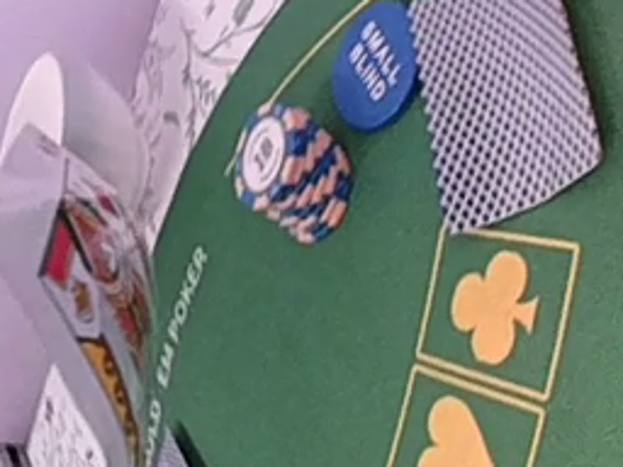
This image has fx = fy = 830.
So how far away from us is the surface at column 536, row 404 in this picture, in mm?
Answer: That's 224 mm.
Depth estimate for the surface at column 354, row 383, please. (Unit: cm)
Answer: Approximately 28.8 cm.
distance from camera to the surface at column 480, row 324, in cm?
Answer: It's roughly 24.6 cm from the lens.
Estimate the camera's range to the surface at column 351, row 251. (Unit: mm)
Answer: 300 mm from the camera.
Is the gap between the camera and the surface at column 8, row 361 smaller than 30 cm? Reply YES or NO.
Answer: NO
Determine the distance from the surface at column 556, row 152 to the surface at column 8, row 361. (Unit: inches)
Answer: Looks like 19.2 in.
